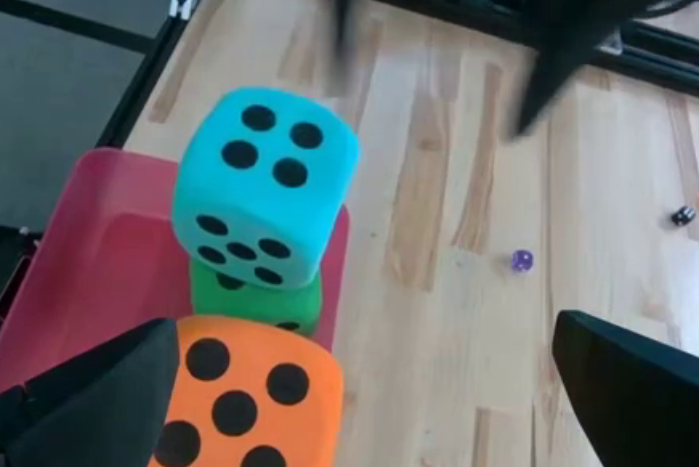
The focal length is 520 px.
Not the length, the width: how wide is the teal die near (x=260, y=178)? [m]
0.076 m
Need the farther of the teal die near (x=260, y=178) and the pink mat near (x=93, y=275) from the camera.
the pink mat
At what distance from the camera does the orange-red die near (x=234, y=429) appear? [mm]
193 mm
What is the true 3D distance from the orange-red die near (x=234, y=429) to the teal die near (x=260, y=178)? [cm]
11.3 cm
